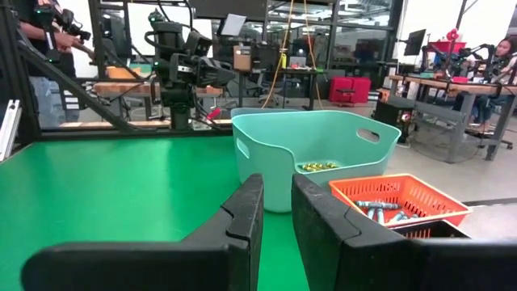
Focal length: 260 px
lateral correction for the orange bin at (x=399, y=189) - Right 22 cm
the orange bin at (x=399, y=189) depth along approach from the fingertips - 28 cm
